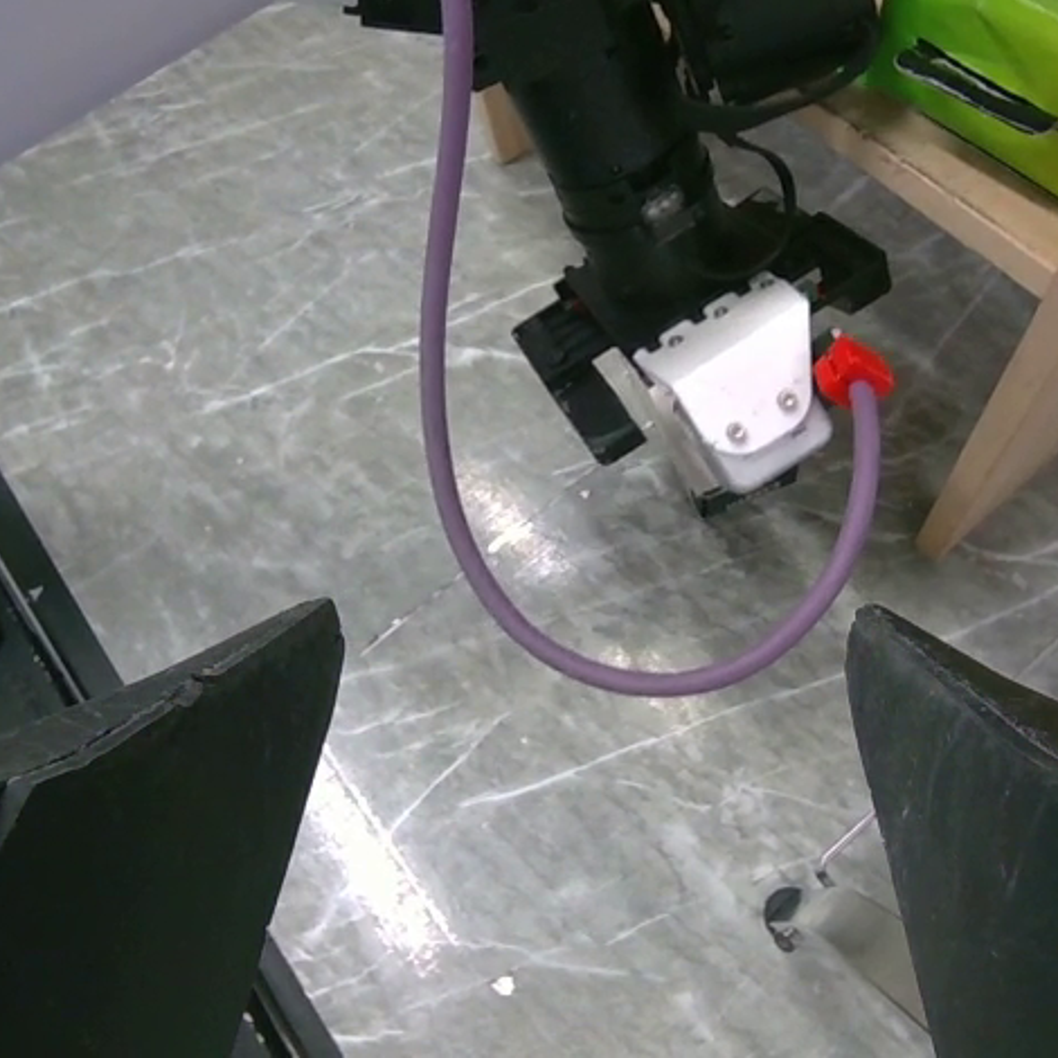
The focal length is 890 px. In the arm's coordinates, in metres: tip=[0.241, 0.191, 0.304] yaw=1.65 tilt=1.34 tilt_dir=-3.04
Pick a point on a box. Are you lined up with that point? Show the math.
Box: at (1043, 68)
Spot straight below the gripper: (678, 831)
Error right in the picture ≈ 0.121 m
Error up in the picture ≈ 0.173 m
Picture right, in the arm's axes = (cos(yaw), sin(yaw)) = (cos(1.65), sin(1.65)) = (-0.079, 0.997)
Picture up, in the arm's axes = (-sin(yaw), cos(yaw)) = (-0.997, -0.079)
Move = error right × picture right + error up × picture up = 0.121 × (-0.079, 0.997) + 0.173 × (-0.997, -0.079) = (-0.182, 0.107) m
Target = tip + move = (0.241, 0.191) + (-0.182, 0.107) = (0.059, 0.298) m
Distance to move = √((-0.182)² + 0.107²) = 0.211 m
Lined up (within 0.02 m)? 0.211 ≥ 0.02, so no
